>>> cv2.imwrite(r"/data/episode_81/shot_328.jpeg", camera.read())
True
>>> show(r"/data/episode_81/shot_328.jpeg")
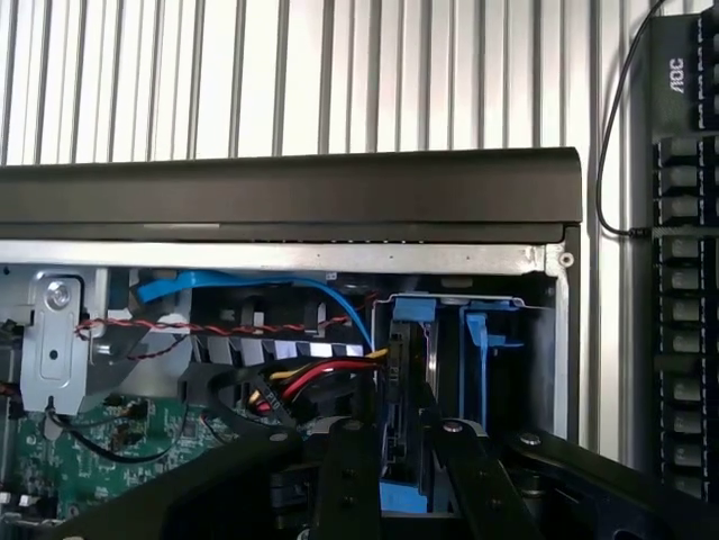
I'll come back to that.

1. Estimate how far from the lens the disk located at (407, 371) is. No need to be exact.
7 inches
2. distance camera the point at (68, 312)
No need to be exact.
11 inches
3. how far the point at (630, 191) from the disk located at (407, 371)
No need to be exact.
9 inches
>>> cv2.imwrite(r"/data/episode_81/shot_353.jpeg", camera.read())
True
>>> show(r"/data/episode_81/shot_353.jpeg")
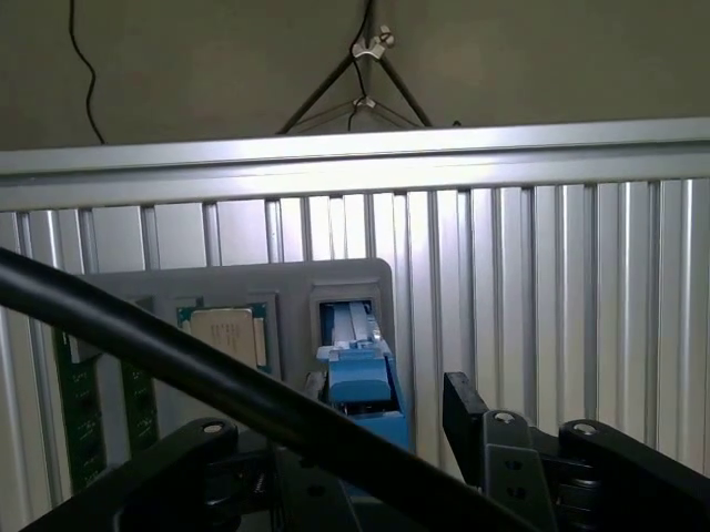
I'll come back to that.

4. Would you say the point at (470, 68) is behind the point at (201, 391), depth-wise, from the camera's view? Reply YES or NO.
YES
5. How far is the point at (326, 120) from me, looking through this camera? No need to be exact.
40 inches
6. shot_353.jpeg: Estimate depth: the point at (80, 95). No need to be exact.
42 inches
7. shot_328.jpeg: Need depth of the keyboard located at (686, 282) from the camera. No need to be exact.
10 inches
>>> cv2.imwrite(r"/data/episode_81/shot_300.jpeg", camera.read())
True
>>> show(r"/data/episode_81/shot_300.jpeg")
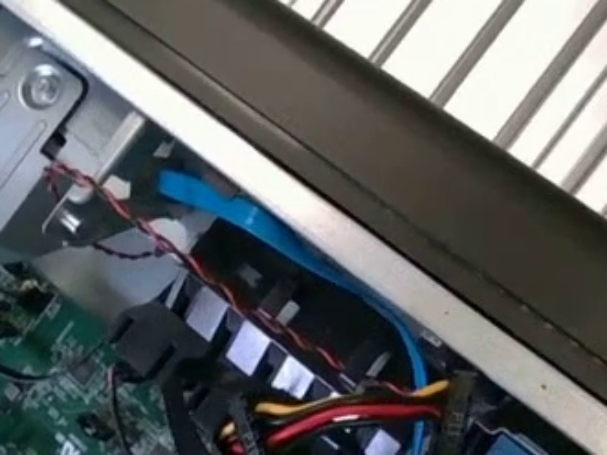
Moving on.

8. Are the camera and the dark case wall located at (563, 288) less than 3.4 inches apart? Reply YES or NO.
NO
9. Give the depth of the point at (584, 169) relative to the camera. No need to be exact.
13 inches
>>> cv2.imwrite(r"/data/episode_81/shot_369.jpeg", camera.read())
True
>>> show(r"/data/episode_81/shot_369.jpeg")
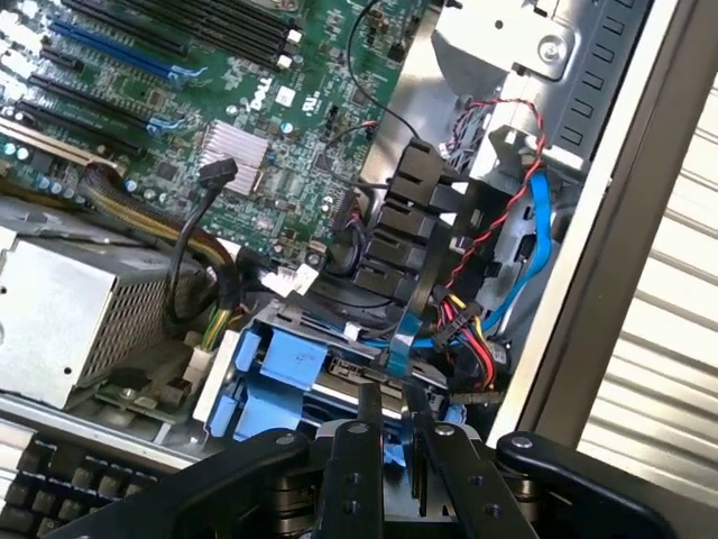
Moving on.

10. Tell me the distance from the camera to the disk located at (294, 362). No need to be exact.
8 inches
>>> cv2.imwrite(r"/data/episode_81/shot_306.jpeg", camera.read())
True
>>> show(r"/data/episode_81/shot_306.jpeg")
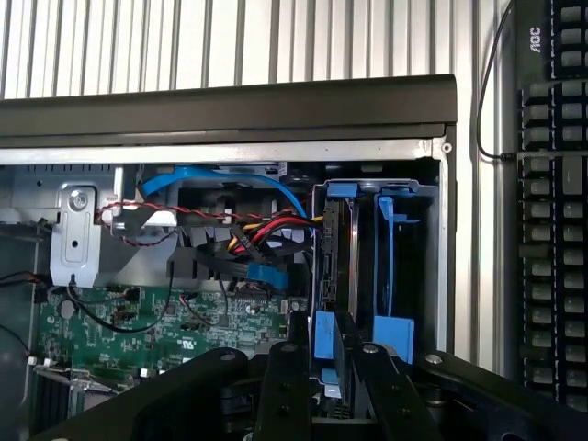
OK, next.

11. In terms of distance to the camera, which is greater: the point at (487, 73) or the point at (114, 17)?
The point at (114, 17)
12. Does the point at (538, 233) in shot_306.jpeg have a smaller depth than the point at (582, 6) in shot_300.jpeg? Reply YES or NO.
YES
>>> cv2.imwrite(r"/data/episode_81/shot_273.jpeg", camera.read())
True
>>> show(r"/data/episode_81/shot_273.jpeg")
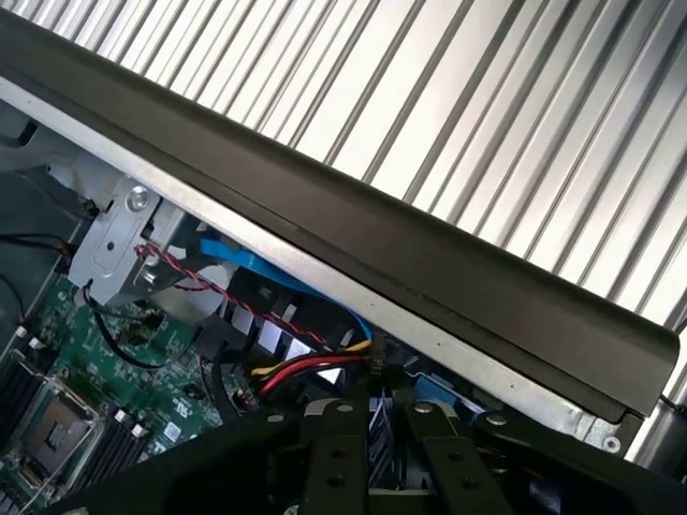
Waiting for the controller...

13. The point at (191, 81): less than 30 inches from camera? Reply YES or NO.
YES
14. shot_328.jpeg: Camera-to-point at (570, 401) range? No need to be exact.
6 inches
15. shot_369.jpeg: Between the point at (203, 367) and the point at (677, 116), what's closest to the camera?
The point at (677, 116)
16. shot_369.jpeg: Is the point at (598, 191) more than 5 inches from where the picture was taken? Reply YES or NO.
YES
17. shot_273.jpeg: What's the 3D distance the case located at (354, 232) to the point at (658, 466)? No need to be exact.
10 inches
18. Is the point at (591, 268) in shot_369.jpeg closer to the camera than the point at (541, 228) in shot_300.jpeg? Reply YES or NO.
NO
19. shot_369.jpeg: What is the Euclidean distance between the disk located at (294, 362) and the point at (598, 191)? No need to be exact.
7 inches
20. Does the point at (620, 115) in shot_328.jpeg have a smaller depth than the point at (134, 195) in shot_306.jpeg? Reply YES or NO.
NO
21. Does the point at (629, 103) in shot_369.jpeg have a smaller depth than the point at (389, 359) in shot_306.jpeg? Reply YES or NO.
NO
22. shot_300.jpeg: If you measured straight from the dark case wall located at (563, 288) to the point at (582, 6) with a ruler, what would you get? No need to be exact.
10 inches
